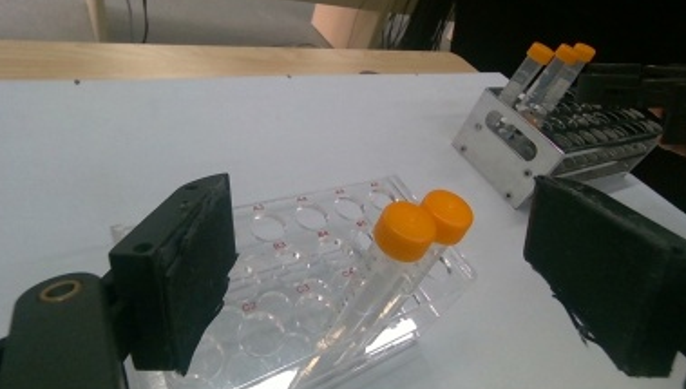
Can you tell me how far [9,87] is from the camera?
29.2cm

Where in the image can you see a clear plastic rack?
(319, 219)

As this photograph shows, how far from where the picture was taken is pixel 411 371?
23.3 centimetres

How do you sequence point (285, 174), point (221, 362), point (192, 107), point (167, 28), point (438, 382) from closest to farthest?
point (221, 362) < point (438, 382) < point (285, 174) < point (192, 107) < point (167, 28)

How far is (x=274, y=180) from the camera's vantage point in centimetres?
31.2

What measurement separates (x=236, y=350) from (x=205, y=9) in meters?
2.273

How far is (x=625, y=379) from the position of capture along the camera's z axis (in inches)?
11.02

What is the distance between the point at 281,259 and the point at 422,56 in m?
0.574

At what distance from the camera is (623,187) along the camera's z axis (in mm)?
489

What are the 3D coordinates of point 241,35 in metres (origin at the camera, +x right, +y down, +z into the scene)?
(-0.513, -0.807, 1.976)

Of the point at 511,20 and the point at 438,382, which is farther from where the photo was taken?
the point at 511,20

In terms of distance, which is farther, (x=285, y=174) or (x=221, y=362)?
(x=285, y=174)

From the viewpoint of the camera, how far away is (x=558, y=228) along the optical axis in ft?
0.284

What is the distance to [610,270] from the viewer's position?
0.239 feet

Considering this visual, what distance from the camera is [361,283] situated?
0.162 meters

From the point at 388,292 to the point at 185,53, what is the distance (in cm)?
39.5

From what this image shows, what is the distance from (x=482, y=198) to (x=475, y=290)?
0.116m

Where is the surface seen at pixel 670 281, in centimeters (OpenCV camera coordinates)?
(5.3, 1.4, 6.4)
